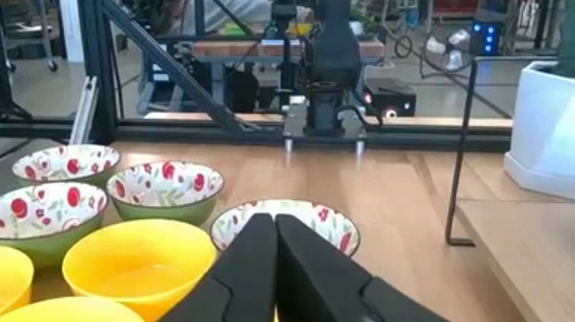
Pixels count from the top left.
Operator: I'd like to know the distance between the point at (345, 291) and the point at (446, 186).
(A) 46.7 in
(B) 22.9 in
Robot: (B) 22.9 in
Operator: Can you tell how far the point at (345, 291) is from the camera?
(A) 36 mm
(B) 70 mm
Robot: (B) 70 mm
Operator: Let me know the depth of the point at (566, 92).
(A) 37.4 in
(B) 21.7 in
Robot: (B) 21.7 in
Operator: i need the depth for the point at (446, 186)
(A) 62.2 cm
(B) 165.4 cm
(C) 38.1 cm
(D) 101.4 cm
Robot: (A) 62.2 cm
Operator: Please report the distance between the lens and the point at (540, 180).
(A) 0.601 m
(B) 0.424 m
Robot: (A) 0.601 m
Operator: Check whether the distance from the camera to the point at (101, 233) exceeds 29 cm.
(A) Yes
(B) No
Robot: (A) Yes
